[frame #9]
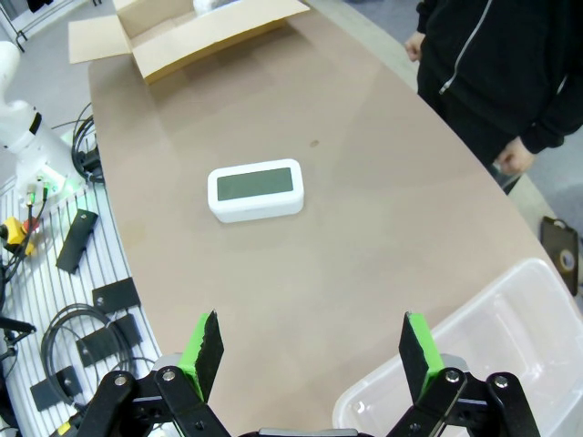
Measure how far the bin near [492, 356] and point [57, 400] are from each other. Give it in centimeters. 73.1
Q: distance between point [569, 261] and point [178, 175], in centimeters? 140.7
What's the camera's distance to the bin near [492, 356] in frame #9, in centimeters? 33.1
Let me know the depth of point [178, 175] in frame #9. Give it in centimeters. 49.4
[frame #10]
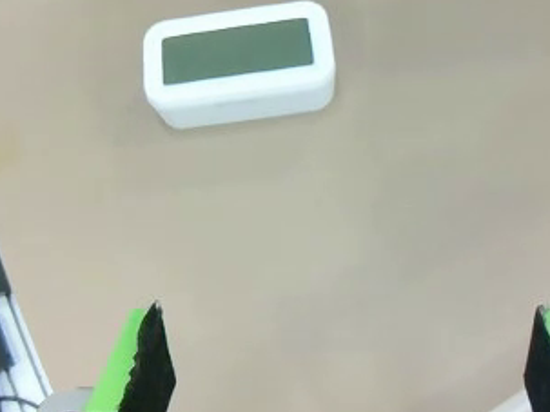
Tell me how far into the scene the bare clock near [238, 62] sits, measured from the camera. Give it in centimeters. 41.3
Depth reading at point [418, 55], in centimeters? 43.7
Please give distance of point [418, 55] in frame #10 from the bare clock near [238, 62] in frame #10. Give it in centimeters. 12.4
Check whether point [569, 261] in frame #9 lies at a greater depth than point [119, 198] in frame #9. Yes.
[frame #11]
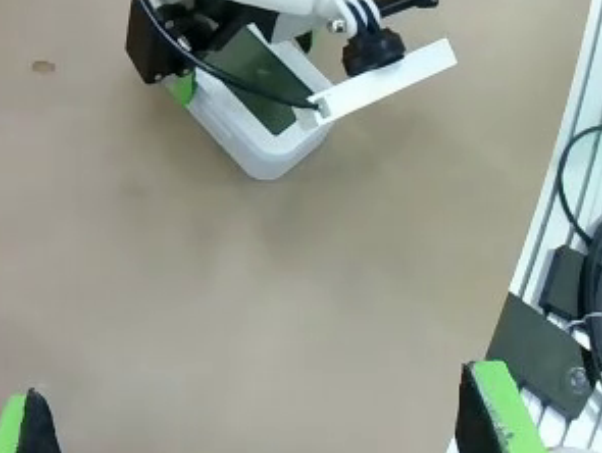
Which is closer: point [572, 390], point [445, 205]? point [445, 205]
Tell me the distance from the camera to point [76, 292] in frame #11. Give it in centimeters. 39.5
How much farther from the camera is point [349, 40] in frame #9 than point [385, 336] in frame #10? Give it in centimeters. 19.1
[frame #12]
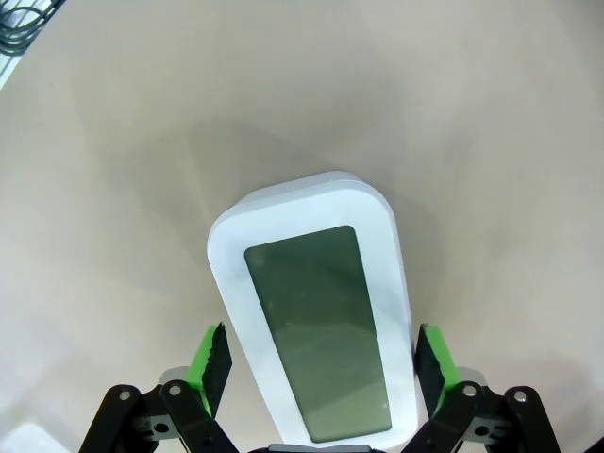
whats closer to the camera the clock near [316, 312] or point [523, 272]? clock near [316, 312]
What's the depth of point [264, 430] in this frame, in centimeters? 19.5
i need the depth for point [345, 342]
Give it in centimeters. 12.0
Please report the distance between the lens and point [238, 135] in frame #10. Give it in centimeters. 44.0
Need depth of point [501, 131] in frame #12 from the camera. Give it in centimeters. 12.4
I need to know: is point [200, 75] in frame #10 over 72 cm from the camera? No.
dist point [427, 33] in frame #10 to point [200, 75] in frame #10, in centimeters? 16.0
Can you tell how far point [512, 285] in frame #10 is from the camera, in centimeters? 37.9
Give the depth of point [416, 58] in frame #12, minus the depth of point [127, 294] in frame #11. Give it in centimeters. -28.1
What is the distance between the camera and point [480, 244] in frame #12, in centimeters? 14.1
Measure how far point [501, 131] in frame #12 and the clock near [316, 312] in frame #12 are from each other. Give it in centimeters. 10.8
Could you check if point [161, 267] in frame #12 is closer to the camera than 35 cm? Yes.
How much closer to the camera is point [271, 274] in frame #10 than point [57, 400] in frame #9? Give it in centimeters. 6.9
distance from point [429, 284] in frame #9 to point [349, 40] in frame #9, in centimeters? 48.6
